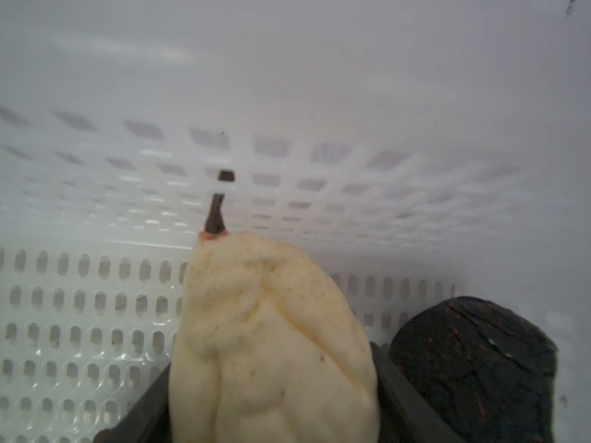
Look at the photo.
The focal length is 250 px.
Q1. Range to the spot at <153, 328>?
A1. ~12.1 cm.

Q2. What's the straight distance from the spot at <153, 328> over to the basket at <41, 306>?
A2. ~5.4 cm.

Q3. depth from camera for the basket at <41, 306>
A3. ~11.3 cm.

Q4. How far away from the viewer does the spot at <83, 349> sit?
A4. ~11.6 cm.

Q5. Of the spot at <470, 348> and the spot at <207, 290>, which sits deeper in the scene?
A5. The spot at <470, 348>.

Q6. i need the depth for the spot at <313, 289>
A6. ~7.0 cm.

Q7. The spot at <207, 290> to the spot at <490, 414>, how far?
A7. ~9.7 cm.

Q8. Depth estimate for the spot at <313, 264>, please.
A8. ~7.5 cm.

